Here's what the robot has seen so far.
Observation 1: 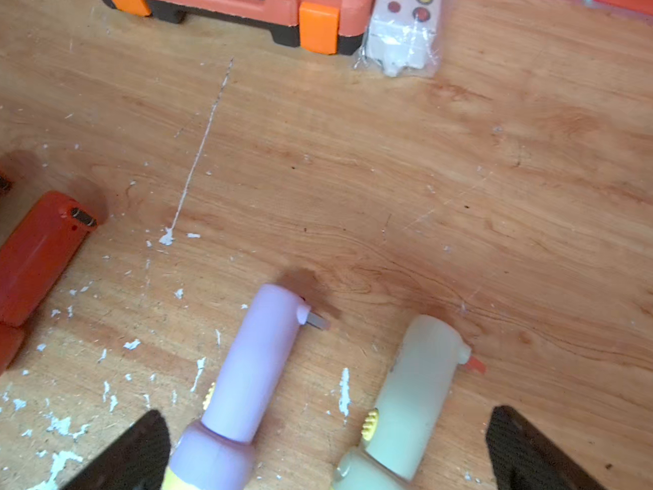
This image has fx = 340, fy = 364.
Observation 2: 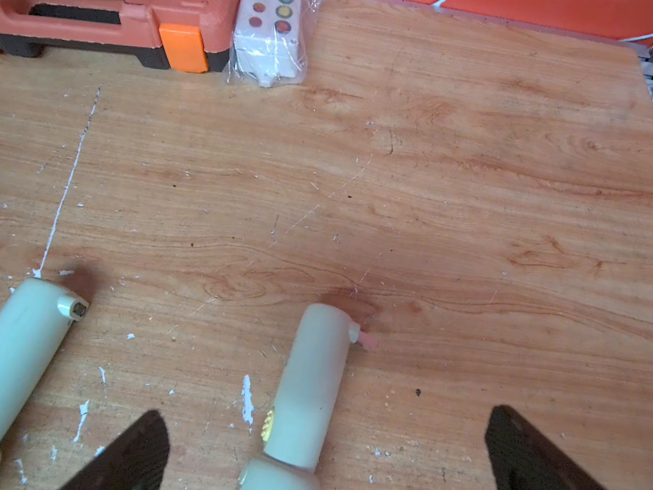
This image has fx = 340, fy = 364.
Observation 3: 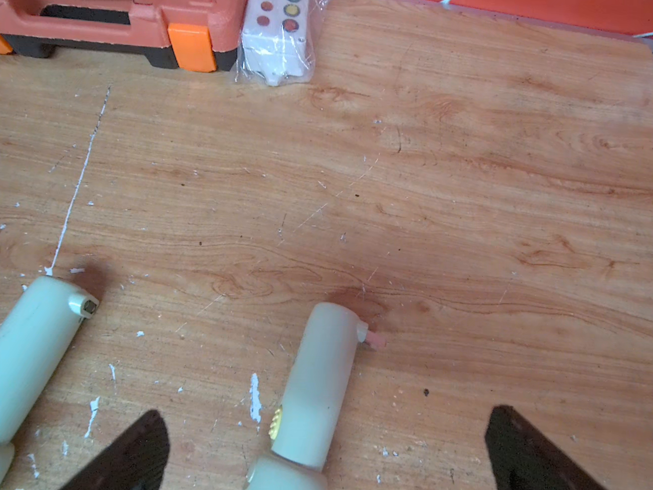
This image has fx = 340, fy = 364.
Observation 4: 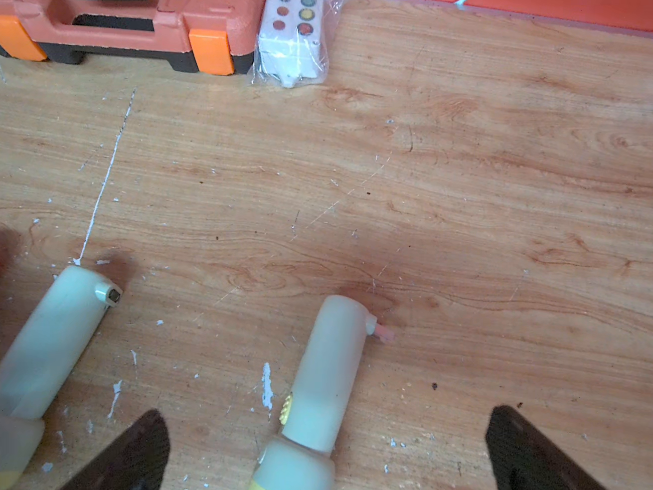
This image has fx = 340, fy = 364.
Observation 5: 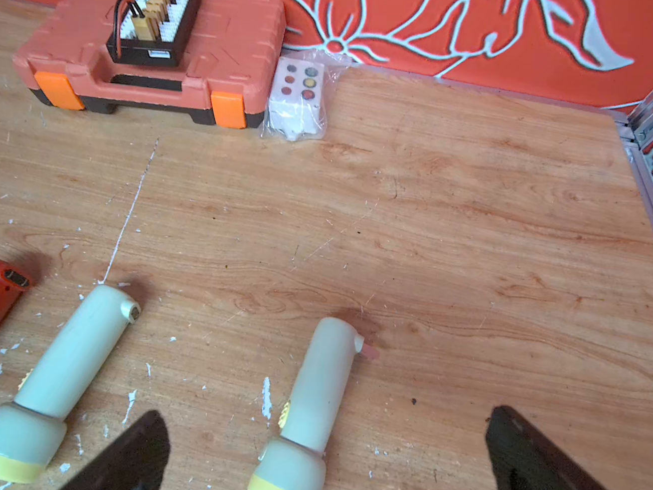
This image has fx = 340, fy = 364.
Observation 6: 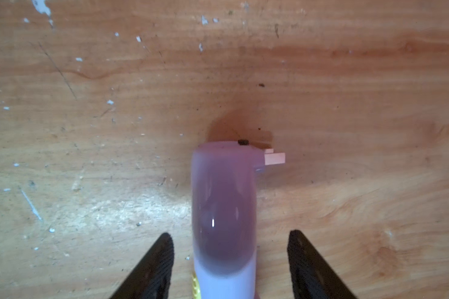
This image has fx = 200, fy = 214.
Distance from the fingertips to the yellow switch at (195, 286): 4.1 centimeters.
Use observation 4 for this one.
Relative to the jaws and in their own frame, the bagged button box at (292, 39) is 3.7 centimeters left, 9.9 centimeters up and 29.9 centimeters forward.
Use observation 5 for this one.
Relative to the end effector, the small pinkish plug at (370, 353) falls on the right.
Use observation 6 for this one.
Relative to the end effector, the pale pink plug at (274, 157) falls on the right.
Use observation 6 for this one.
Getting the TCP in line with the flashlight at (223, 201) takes 0.5 centimeters left and 1.1 centimeters up.
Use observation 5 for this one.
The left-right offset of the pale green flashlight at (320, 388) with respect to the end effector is 0.7 centimeters left.
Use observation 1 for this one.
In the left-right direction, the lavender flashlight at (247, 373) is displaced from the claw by 5.1 centimeters left.
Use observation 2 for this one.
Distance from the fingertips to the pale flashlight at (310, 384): 11.5 centimeters.
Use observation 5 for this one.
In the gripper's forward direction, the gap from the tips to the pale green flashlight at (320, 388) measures 10.9 centimeters.
